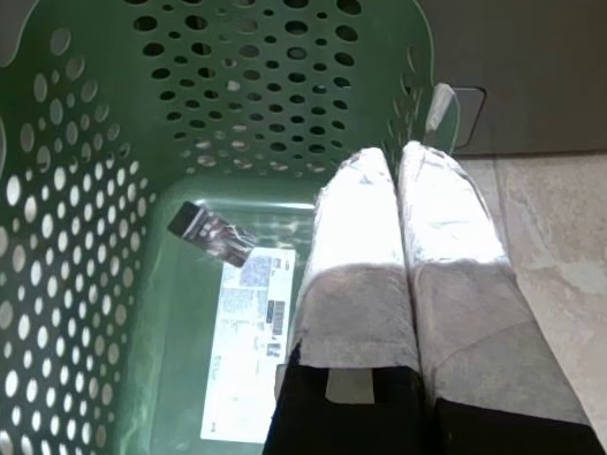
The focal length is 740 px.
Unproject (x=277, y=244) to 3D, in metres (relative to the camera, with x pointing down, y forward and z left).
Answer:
(0.016, 0.771, 0.027)

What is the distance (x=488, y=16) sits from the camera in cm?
58.2

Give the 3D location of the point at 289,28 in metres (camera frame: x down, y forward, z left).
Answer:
(-0.157, 0.577, 0.010)

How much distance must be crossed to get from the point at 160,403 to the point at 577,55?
48.9 cm

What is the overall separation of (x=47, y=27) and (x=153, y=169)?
22.8 centimetres

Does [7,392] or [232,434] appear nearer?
[7,392]

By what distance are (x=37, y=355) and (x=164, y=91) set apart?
0.248m

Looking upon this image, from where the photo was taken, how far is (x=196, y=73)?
2.073 feet

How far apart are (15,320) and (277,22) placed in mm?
286

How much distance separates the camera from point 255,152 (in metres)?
0.735

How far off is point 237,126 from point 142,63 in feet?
0.390

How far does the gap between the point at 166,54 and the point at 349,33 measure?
0.153 m

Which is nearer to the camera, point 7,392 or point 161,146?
point 7,392

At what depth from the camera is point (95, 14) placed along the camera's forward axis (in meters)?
0.551

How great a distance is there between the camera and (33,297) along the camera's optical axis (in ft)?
1.749

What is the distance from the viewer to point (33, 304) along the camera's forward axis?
0.537m

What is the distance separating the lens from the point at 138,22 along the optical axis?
58.0cm

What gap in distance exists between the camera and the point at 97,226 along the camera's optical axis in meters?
0.633

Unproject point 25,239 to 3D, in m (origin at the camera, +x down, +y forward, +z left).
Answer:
(0.007, 0.516, 0.189)

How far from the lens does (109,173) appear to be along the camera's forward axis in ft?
2.127
